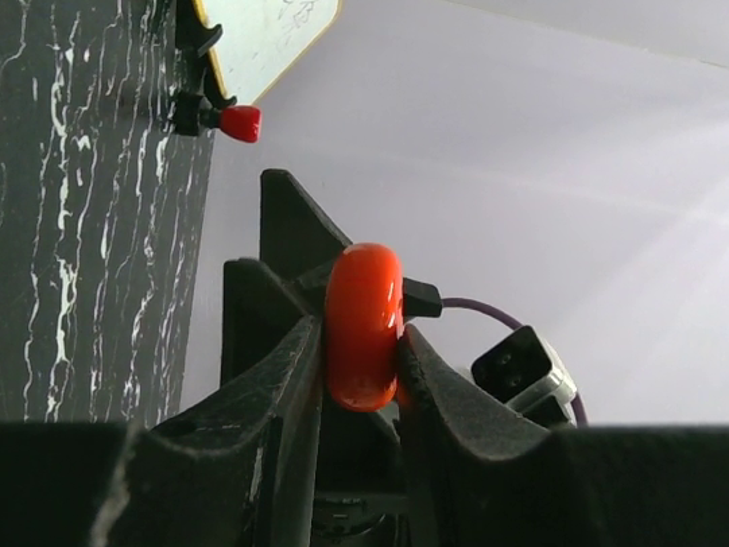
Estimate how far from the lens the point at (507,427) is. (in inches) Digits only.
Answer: 3.0
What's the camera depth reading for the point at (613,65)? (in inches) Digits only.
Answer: 31.0
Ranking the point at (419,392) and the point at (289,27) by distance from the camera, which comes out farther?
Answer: point at (289,27)
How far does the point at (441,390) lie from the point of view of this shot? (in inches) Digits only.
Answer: 3.7
